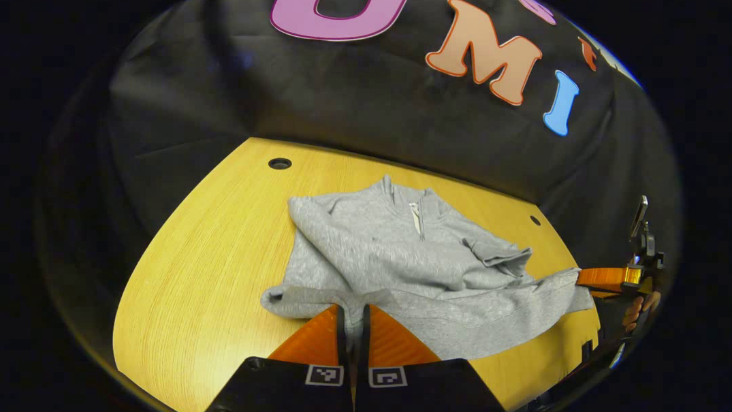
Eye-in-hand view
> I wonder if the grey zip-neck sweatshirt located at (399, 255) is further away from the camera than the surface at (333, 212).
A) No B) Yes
A) No
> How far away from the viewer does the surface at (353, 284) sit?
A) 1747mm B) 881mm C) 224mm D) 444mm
C) 224mm
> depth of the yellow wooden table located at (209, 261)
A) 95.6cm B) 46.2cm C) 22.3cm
C) 22.3cm
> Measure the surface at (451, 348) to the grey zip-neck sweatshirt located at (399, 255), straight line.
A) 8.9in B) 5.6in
B) 5.6in
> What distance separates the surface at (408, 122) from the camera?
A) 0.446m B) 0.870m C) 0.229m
A) 0.446m
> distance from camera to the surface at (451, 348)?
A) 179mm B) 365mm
A) 179mm
